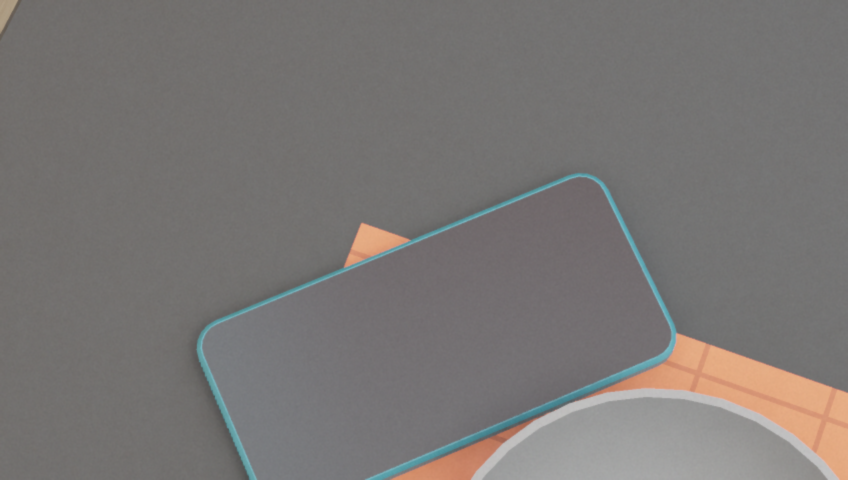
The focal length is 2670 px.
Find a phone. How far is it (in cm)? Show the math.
Position in the image: (439, 340)
Edges: (229, 430), (642, 260)
Size in pixels = √((642 − 229)² + (430 − 260)²) = 447 px
Real size ≈ 15.9 cm
Distance from the camera = focal length × real size ÷ size in pixels = 2670 × 15.9 ÷ 447 = 95.0 cm
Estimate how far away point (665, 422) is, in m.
0.904
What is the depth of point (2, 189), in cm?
97.6
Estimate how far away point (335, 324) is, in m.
0.949
